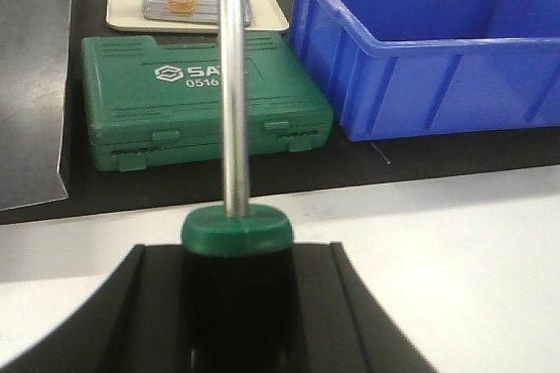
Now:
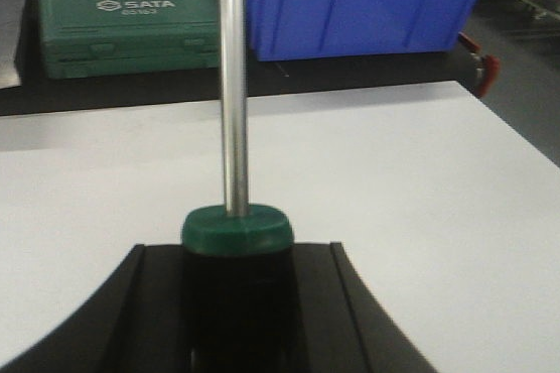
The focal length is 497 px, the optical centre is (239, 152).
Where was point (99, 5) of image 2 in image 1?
[157, 73]
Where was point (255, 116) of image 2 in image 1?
[351, 215]
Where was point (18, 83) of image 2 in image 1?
[65, 196]
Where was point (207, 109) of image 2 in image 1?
[290, 203]
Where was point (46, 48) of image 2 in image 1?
[97, 138]
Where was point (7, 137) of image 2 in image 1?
[46, 256]
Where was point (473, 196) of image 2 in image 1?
out of view
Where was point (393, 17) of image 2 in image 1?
[519, 88]
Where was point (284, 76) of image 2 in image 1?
[382, 160]
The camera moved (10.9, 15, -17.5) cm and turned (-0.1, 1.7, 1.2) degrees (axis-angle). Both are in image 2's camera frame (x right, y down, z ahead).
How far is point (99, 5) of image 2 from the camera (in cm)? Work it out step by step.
In image 1: (157, 73)
Lens distortion: small
Corrected for the turn = (157, 73) rotated by (0.1, -1.7, -1.2) degrees = (140, 74)
Disparity in y = 74 − 5 = 69 px
Pixels from centre = 74 − 152 = -78 px
Depth = (focal length × move down − pixels from centre × move ahead) ÷ disparity = (497 × 15 − (-78) × (-17.5)) ÷ 69 = (7455 − 1365) ÷ 69 = 6090 ÷ 69 = 88.3 cm
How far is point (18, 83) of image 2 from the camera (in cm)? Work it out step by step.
In image 1: (65, 196)
Lens distortion: small
Corrected for the turn = (65, 196) rotated by (0.1, -1.7, -1.2) degrees = (49, 199)
Disparity in y = 199 − 83 = 116 px
Pixels from centre = 199 − 152 = 47 px
Depth = (focal length × move down − pixels from centre × move ahead) ÷ disparity = (497 × 15 − 47 × (-17.5)) ÷ 116 = (7455 − (-822.5)) ÷ 116 = 8277.5 ÷ 116 = 71.4 cm
